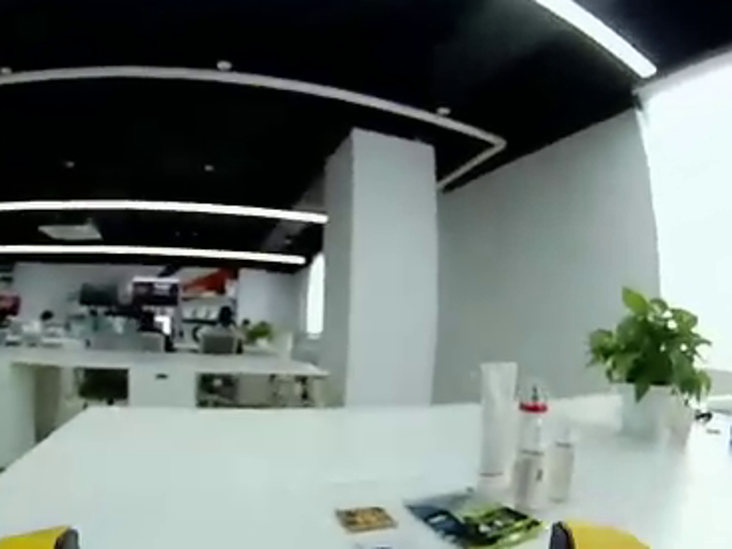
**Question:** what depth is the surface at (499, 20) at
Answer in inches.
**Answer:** 81 in

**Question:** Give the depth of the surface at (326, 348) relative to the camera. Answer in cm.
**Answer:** 330 cm

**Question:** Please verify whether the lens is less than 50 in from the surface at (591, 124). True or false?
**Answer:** false

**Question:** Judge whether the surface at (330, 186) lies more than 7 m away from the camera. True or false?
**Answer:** false

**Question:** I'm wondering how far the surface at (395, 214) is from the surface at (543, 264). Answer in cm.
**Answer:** 119 cm

